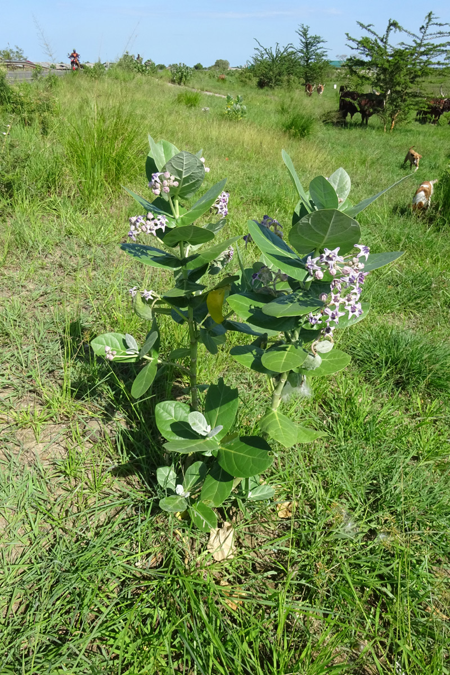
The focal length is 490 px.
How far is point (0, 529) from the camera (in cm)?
140.3
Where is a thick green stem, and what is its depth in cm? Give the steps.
Location: (193, 356)
Edges: (190, 306), (194, 409)
Span in pixels = sqrt((194 - 190)^2 + (409 - 306)^2) = 103 px
Actual span: about 27.9 cm
Distance from the camera = focal length * actual span / span in pixels = 490 * 27.9 / 103 = 132.7 cm
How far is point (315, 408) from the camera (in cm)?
185.6
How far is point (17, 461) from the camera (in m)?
1.532
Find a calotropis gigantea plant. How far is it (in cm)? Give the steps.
Location: (266, 315)
Edges: (202, 529), (285, 153)
Span in pixels = sqrt((285 - 202)^2 + (529 - 153)^2) = 385 px
Actual span: about 93.0 cm
Distance from the camera = focal length * actual span / span in pixels = 490 * 93.0 / 385 = 118.4 cm
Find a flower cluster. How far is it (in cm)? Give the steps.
Location: (338, 286)
Edges: (331, 334), (355, 243)
Span in pixels = sqrt((355 - 331)^2 + (334 - 243)^2) = 94 px
Actual span: about 20.0 cm
Distance from the camera = focal length * actual span / span in pixels = 490 * 20.0 / 94 = 104.3 cm
